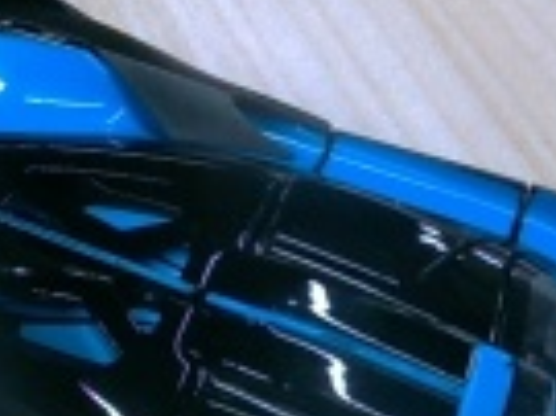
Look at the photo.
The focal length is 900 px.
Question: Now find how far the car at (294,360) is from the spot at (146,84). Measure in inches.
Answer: distance from the spot at (146,84) to the car at (294,360) is roughly 1.7 inches

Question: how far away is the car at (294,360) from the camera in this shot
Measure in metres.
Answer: The distance between the lens and the car at (294,360) is 0.088 metres.

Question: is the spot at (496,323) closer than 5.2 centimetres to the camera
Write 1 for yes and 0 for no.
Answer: 0

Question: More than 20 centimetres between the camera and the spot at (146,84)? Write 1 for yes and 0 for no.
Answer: 0

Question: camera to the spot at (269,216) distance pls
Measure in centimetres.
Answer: The depth of the spot at (269,216) is 9.6 centimetres.

